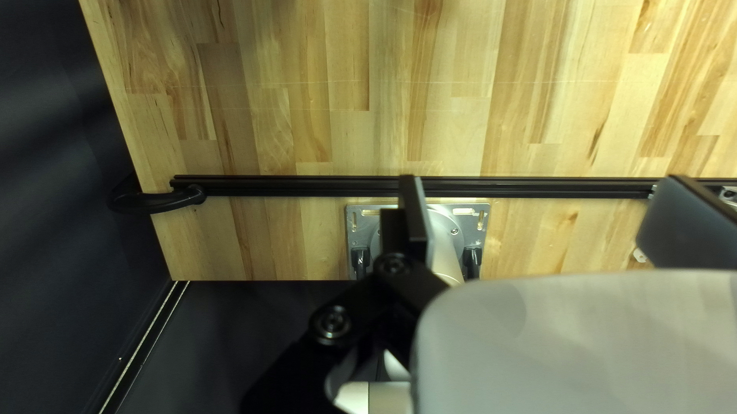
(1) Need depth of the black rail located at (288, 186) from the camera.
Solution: Roughly 19.9 in.
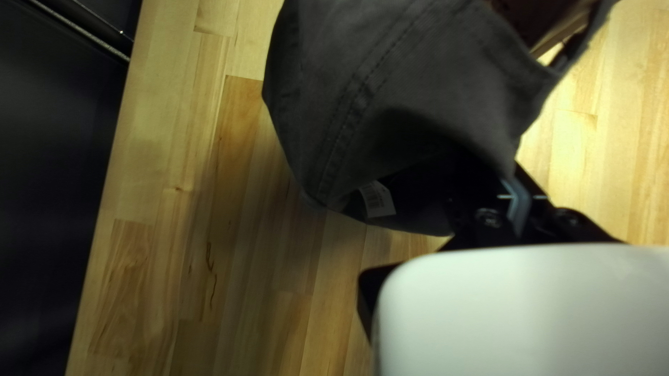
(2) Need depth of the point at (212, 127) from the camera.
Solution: Roughly 16.1 in.
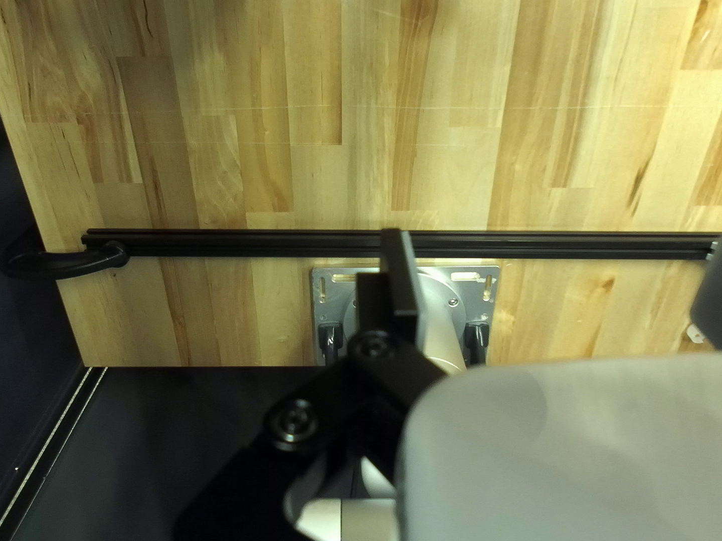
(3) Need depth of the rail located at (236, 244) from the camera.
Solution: Roughly 19.7 in.
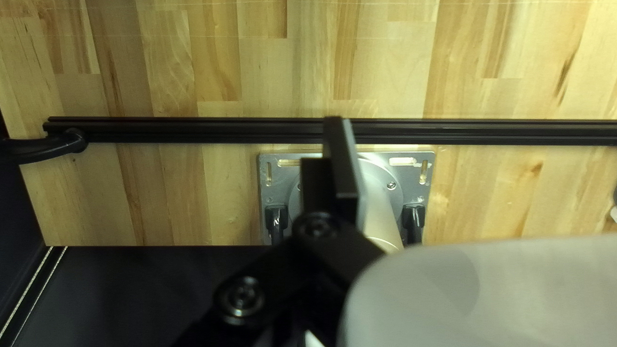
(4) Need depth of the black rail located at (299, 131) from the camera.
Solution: Roughly 19.9 in.
